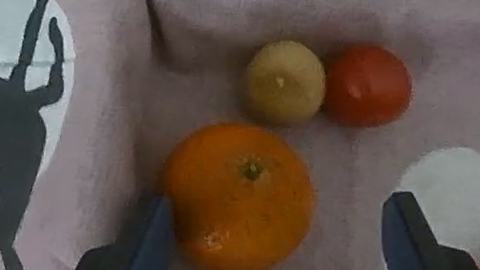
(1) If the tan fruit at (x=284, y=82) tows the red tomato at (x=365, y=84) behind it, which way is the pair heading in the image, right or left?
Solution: left
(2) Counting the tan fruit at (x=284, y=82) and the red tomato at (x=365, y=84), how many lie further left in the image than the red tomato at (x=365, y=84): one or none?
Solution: one
